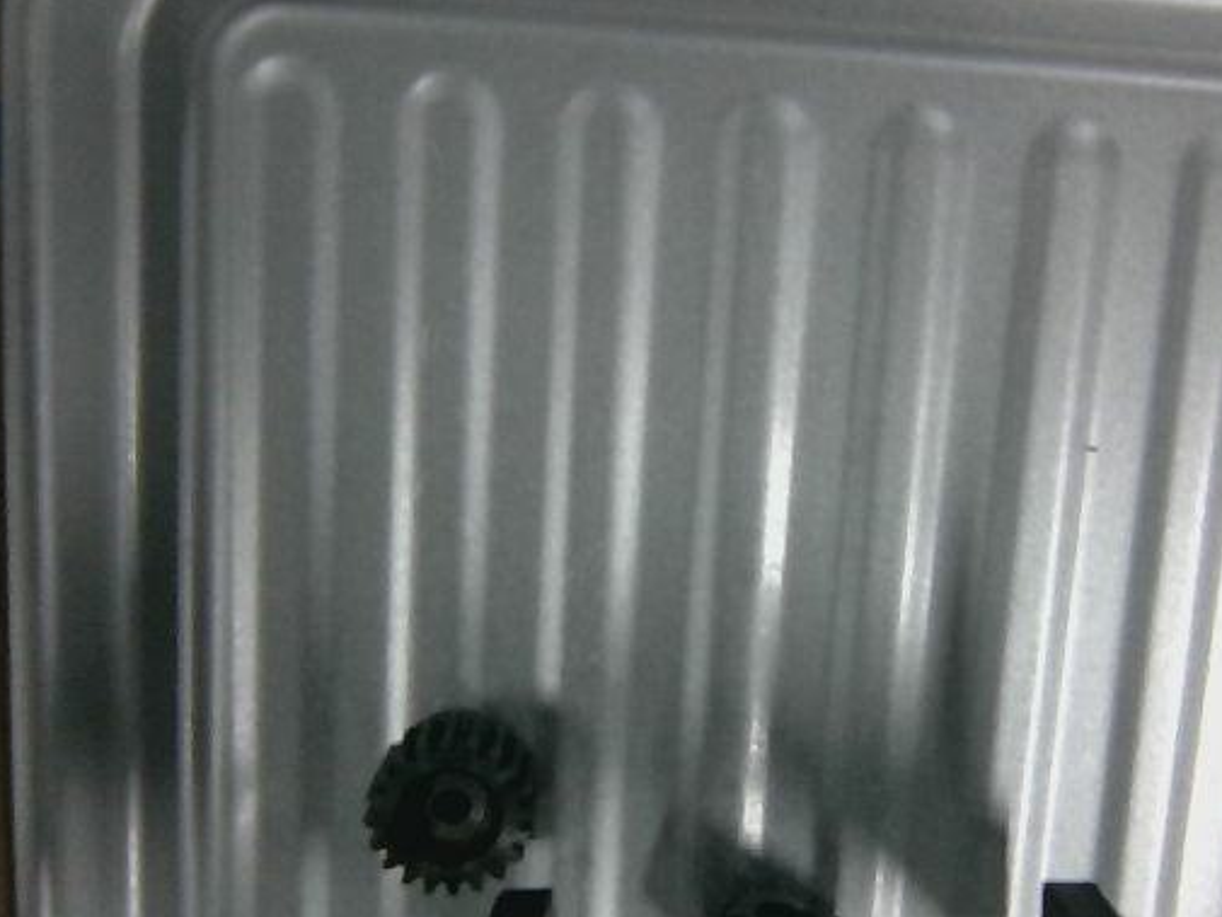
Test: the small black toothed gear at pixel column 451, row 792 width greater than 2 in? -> no
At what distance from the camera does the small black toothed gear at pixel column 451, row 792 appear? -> 5.8 in
